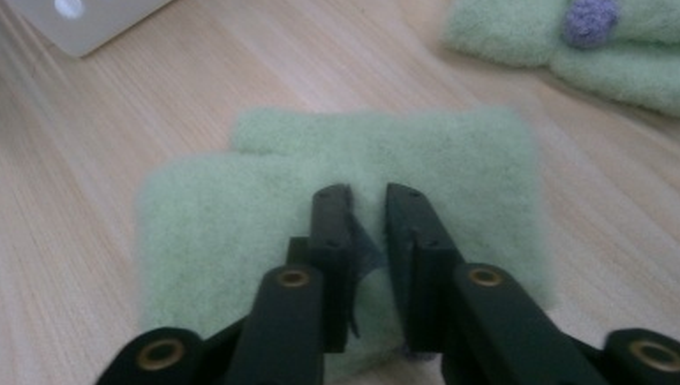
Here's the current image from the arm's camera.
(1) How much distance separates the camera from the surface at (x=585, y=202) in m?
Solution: 0.120 m
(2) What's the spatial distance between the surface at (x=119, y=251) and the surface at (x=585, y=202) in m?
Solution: 0.149 m
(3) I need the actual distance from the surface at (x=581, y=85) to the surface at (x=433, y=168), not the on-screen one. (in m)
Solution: 0.070 m
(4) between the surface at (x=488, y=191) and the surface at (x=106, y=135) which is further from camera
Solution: the surface at (x=106, y=135)
